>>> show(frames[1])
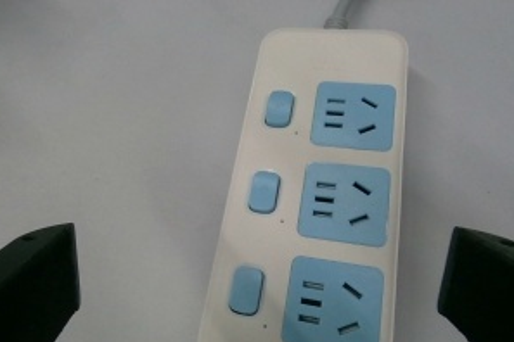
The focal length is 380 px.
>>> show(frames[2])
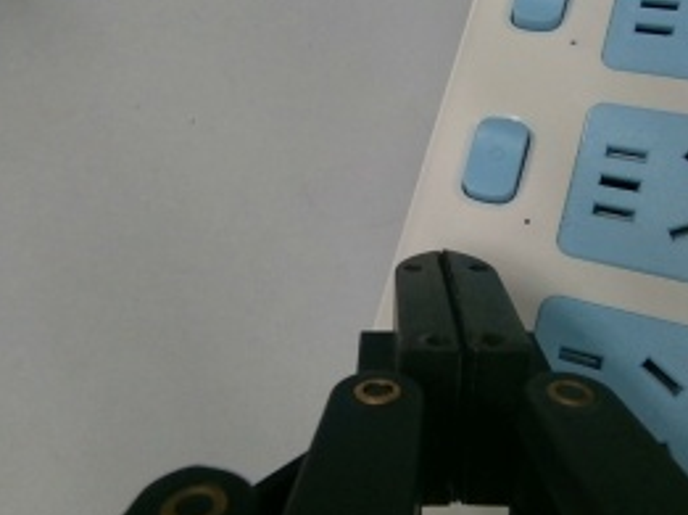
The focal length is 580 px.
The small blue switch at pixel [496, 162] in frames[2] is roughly 1.2 centimeters across.
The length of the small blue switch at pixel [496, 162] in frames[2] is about 1.8 centimeters.
